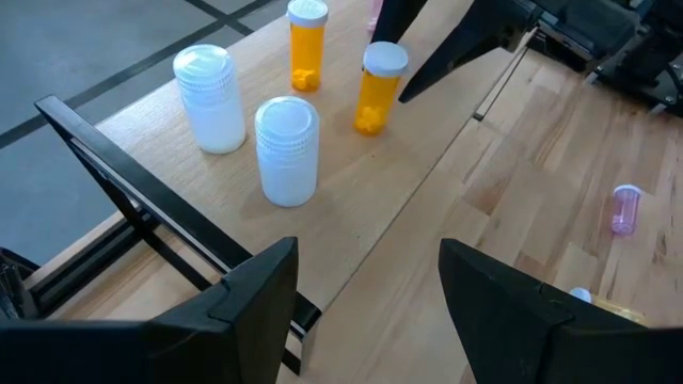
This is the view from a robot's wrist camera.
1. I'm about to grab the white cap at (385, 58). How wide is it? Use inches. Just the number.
1.1
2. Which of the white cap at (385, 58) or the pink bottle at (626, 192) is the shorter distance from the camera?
white cap
